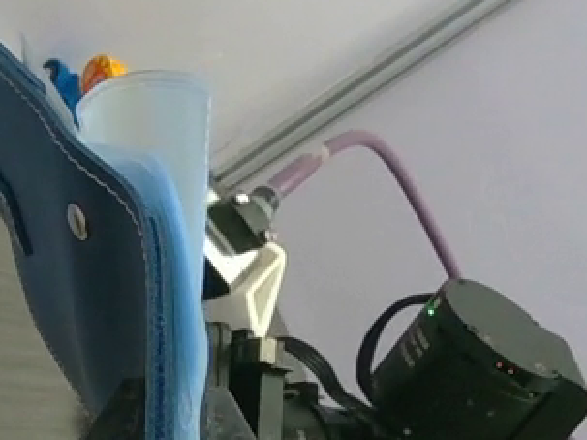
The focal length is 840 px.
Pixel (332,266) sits 100.9 centimeters from the camera.
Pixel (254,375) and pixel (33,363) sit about 30.0 centimeters from each other.
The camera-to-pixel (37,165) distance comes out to 13.9 centimeters.
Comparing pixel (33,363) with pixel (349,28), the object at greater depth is pixel (349,28).
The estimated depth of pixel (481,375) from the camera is 31.0 centimeters.
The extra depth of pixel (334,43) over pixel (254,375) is 68.1 centimeters.
